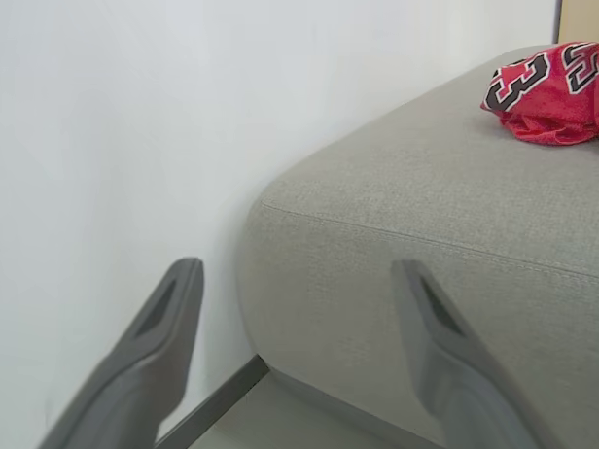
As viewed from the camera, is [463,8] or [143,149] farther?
[463,8]

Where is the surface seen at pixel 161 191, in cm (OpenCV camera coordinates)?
(-15.2, -3.6, 53.7)

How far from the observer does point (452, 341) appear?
75mm

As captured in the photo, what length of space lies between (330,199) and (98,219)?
23.5 cm

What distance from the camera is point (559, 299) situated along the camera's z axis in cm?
35.4

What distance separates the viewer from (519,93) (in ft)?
1.65

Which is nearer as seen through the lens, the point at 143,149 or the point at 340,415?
the point at 143,149

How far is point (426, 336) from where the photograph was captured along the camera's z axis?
0.08m

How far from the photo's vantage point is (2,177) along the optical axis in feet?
1.35

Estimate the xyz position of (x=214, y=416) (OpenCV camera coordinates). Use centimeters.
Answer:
(-12.0, 27.4, 69.7)

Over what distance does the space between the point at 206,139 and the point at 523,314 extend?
15.07 inches

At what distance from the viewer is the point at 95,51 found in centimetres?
44.4

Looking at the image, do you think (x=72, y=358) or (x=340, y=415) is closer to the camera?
(x=72, y=358)

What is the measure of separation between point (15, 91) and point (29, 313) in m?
0.20

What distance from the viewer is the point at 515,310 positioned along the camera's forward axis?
372 mm

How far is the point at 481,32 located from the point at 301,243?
2.859ft

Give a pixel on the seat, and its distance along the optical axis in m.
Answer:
(540, 258), 0.366 m

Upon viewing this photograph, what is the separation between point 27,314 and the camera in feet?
1.50
